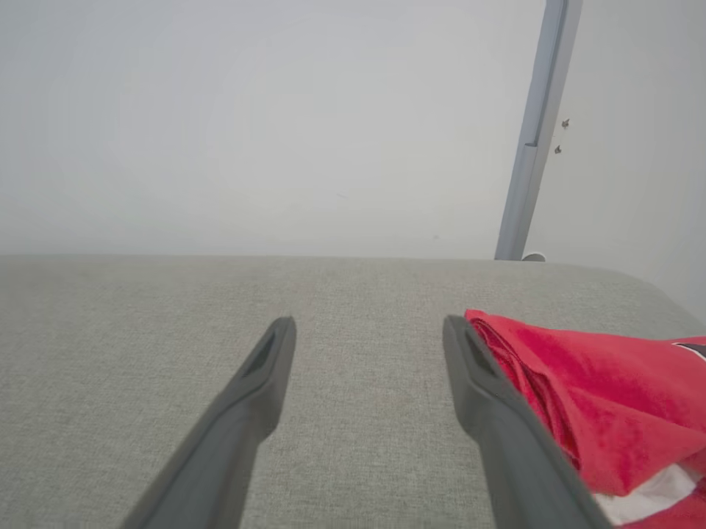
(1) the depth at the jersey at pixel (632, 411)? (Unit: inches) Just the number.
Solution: 7.4
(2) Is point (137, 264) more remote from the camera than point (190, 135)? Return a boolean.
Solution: False
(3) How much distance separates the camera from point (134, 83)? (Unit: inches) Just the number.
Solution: 19.3
